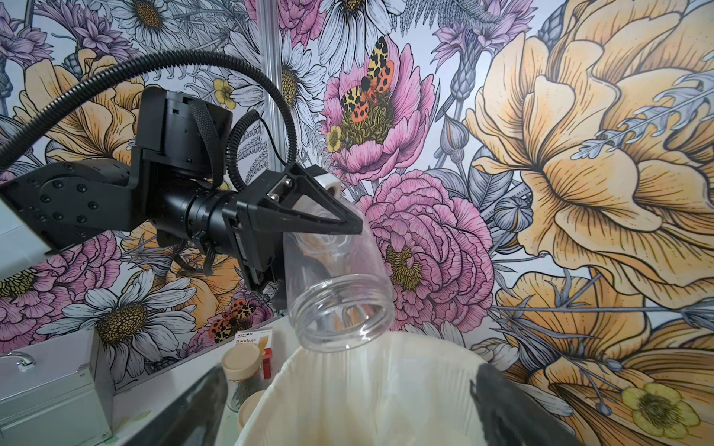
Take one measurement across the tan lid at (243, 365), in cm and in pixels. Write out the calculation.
Physical size ~ 7.4 cm
Edges: (236, 344), (248, 377)
Size in the image = sqrt((248 - 236)**2 + (377 - 344)**2) = 35 px
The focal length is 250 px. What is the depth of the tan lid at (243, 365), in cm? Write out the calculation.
Distance from the camera = focal length * physical size / size in the image = 250 * 7.4 / 35 = 52.9 cm
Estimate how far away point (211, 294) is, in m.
0.728
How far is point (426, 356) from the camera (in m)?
0.319
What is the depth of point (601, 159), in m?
0.301
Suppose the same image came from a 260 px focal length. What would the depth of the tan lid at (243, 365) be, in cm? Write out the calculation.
Distance from the camera = focal length * physical size / size in the image = 260 * 7.4 / 35 = 55.0 cm
